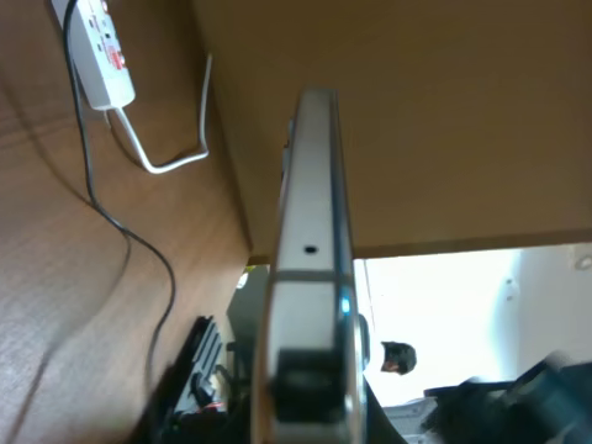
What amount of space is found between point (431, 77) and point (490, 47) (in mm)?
111

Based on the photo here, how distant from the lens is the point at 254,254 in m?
0.948

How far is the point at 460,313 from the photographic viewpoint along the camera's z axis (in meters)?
2.524

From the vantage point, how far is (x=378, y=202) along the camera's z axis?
2.747ft

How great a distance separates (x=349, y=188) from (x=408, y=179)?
123 millimetres

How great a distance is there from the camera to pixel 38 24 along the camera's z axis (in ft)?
1.246

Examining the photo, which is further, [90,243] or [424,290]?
[424,290]

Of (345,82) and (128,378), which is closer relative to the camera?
(128,378)

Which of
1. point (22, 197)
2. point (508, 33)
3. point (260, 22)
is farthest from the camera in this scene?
point (260, 22)

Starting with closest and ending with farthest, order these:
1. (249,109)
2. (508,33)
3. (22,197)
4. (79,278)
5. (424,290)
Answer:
(22,197) < (79,278) < (508,33) < (249,109) < (424,290)

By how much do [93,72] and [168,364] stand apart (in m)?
0.353

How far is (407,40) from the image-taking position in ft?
2.341

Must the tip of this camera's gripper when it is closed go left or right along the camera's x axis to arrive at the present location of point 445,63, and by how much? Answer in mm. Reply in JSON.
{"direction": "right", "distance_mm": 269}

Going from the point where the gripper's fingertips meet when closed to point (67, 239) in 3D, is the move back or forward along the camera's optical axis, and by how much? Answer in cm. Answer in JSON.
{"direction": "forward", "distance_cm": 28.3}

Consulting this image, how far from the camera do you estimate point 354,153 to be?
0.806 metres

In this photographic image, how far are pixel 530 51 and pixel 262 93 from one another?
499 mm

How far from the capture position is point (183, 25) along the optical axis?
2.322 feet

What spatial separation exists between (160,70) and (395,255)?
0.582 metres

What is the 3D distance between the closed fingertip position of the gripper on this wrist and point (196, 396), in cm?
47.7

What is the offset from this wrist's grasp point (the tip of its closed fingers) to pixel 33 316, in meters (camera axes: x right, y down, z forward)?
(-0.215, 0.042, 0.237)

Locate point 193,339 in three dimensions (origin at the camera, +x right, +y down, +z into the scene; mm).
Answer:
(-149, 172, 593)

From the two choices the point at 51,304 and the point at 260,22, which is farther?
the point at 260,22

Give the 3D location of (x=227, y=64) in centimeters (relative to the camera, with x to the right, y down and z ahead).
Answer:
(-13.3, -31.0, 79.6)

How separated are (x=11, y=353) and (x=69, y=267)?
0.089 m

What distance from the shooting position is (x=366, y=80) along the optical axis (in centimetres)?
75.1

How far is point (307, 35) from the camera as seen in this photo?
2.449 feet

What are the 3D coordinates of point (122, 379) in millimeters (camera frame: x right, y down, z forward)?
(-181, 165, 428)
